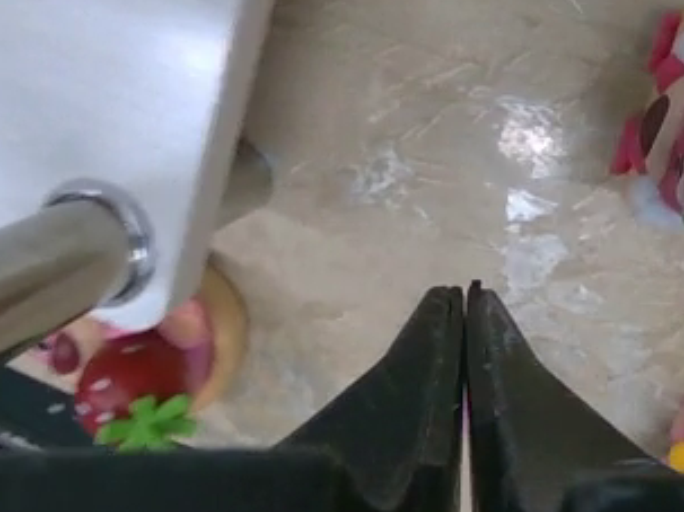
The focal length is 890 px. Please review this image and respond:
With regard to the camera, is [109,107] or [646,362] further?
[646,362]

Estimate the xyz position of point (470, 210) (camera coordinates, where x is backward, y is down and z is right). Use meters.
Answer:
(-0.251, -0.013, 0.037)

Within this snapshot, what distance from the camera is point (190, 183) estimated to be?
0.204m

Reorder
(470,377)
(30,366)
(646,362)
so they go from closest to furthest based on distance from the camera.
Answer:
(470,377) → (646,362) → (30,366)

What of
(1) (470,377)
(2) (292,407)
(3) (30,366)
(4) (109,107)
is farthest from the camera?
(3) (30,366)

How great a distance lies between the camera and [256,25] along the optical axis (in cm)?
19.5

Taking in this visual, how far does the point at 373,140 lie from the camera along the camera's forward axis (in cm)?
25.4

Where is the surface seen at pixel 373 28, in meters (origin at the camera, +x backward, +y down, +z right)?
(-0.243, -0.063, 0.009)

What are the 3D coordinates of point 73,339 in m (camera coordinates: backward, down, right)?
(-0.268, 0.023, -0.076)

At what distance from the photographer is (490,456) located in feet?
0.262

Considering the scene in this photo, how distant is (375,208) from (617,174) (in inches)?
2.78

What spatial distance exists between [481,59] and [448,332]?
0.437ft

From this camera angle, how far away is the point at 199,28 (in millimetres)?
190

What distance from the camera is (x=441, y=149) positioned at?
248 mm

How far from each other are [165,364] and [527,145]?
4.58 inches

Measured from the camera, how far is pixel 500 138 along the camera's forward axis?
0.789 feet

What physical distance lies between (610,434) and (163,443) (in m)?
0.186

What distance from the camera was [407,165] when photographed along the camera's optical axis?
0.829ft

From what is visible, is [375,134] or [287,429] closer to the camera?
[375,134]

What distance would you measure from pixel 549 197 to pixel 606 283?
0.029 meters

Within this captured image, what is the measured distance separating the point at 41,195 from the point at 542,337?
0.139 m

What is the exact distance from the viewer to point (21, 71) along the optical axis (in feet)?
0.686

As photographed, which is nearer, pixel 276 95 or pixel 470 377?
pixel 470 377
